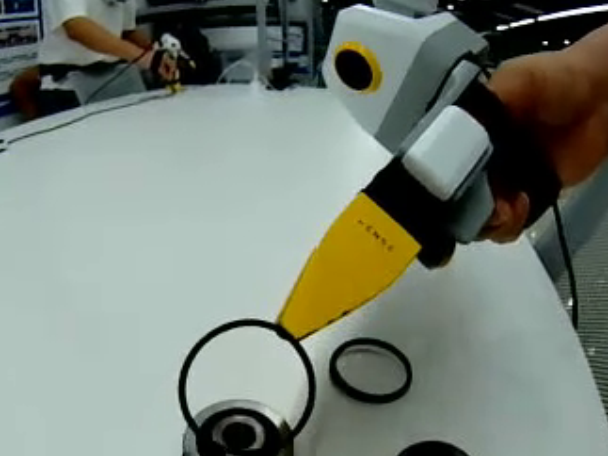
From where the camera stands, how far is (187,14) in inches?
92.50

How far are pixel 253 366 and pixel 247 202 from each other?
0.724 feet

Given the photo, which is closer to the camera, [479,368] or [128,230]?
[479,368]

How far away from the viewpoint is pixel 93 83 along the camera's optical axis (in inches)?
52.63

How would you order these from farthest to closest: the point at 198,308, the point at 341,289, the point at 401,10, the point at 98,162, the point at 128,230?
the point at 98,162, the point at 128,230, the point at 198,308, the point at 401,10, the point at 341,289

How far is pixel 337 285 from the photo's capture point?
121 millimetres

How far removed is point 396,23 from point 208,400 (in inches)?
7.68

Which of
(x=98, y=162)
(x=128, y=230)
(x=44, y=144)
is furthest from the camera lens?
(x=44, y=144)

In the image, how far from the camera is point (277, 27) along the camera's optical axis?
2.790 metres

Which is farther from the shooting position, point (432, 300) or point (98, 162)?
point (98, 162)

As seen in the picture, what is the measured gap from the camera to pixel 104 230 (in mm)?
317

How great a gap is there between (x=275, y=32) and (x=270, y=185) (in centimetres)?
276.7

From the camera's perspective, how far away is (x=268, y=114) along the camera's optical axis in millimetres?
921

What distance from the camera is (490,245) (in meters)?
0.353

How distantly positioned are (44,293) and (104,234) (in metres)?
0.091

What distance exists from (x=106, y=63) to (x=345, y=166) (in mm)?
1303

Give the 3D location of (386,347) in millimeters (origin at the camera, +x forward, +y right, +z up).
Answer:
(211, 48, -63)

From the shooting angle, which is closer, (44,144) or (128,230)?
(128,230)

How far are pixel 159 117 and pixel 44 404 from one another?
0.820m

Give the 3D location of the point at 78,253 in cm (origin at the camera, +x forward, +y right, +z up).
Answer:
(27.7, -17.6, -1.6)

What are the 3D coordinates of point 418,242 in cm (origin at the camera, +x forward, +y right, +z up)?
(12.8, 3.8, -0.4)

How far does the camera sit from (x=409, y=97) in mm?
182

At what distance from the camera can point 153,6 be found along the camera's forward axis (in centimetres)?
222.0
